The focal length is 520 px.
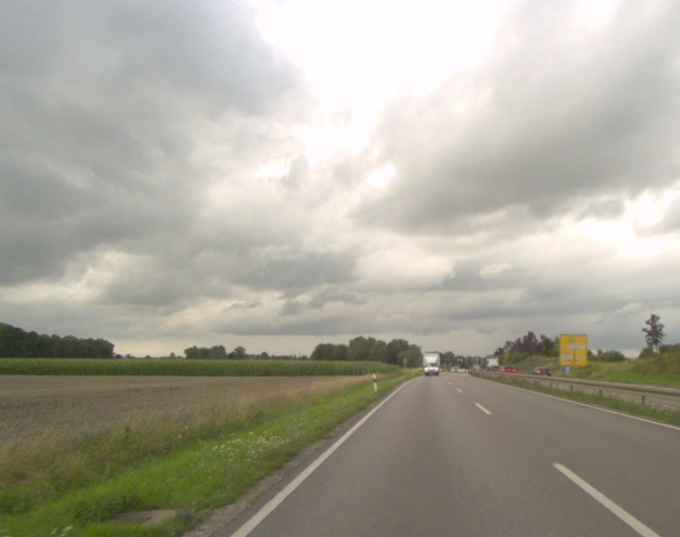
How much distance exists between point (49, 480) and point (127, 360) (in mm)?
66978

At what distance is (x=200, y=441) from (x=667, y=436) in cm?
1059

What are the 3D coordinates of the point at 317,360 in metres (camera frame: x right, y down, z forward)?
(-2.58, 12.72, 70.76)

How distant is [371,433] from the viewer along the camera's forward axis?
12.0 m

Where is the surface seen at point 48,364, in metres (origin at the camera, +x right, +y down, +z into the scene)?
(-34.12, 12.18, 67.66)

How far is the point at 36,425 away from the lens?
40.8ft

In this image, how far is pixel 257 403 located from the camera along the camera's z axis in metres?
18.5

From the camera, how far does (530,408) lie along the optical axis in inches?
651

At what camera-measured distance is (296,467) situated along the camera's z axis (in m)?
8.52

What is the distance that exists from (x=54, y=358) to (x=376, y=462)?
2978 inches

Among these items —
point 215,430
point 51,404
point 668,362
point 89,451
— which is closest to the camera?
point 89,451

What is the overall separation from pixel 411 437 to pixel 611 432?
14.9 ft

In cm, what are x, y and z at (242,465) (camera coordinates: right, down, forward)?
(-150, 312, 815)

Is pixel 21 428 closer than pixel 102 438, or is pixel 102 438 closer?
pixel 102 438

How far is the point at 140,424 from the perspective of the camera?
41.6ft

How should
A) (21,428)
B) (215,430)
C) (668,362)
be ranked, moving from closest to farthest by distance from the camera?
(21,428), (215,430), (668,362)

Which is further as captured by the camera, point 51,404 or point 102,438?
point 51,404

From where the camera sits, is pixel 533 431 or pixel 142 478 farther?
pixel 533 431

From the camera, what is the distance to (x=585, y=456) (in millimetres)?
7870

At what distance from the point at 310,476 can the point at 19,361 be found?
7331cm

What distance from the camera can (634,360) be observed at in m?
59.2

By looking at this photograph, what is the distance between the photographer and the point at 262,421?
16.6 meters

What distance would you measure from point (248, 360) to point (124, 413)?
57.4m
